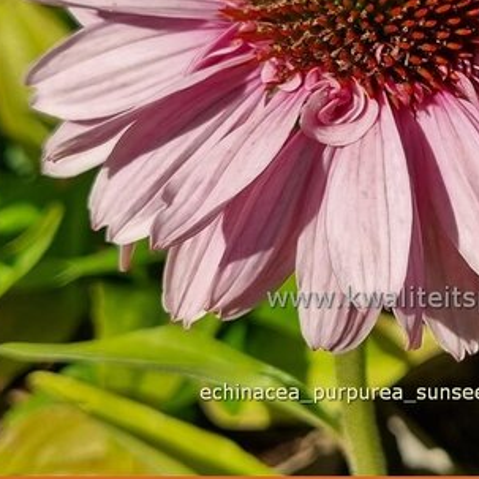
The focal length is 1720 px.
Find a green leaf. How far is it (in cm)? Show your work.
Pixel: (177, 361)
Edge pixels: (0, 345), (332, 421)
Apparent size = √((332 − 0)² + (421 − 345)²) = 341 px
Physical size ≈ 4.7 cm
Depth = focal length × physical size ÷ apparent size = 1720 × 4.7 ÷ 341 = 23.7 cm
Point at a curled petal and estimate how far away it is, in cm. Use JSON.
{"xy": [337, 113], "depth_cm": 21.2}
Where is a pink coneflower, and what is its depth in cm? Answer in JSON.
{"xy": [342, 94], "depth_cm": 21.3}
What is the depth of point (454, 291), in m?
0.212
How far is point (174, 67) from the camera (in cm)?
21.6
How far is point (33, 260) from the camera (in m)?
0.276
